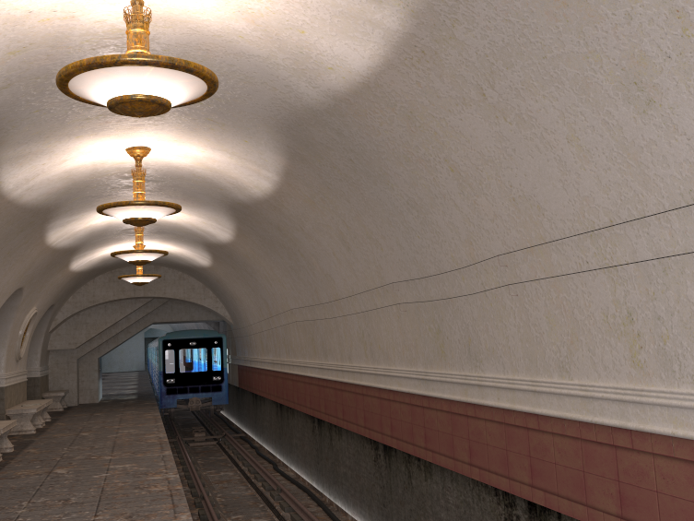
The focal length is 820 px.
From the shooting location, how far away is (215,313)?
24.7 metres

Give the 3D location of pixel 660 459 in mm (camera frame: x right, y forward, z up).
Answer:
(1795, 4796, -1139)

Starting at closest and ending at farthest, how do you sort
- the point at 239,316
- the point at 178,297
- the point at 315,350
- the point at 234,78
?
the point at 234,78, the point at 315,350, the point at 239,316, the point at 178,297

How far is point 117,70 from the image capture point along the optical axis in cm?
472

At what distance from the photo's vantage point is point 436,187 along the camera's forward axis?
6723 mm

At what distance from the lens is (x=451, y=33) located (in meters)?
4.89

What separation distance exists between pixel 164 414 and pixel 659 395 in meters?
23.8

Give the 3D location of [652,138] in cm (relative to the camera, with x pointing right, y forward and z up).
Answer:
(155, 418, 62)

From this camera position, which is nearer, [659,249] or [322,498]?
[659,249]

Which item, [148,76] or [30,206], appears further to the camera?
[30,206]

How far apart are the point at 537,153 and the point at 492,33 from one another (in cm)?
90

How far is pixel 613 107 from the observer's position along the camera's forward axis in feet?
14.1

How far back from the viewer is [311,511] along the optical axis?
1281 cm

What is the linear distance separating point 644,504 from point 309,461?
10.8m

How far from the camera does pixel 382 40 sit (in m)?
5.42

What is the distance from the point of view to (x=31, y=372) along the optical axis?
22165 millimetres

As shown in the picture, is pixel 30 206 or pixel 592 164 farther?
pixel 30 206

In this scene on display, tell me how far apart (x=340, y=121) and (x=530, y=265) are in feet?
7.15

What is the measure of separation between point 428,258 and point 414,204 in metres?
0.65

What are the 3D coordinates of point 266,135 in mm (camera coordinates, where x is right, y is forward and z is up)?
(-833, 8414, 1301)

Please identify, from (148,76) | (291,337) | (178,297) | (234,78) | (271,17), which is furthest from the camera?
(178,297)

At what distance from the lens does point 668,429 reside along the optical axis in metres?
4.67

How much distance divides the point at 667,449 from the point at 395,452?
18.3 ft
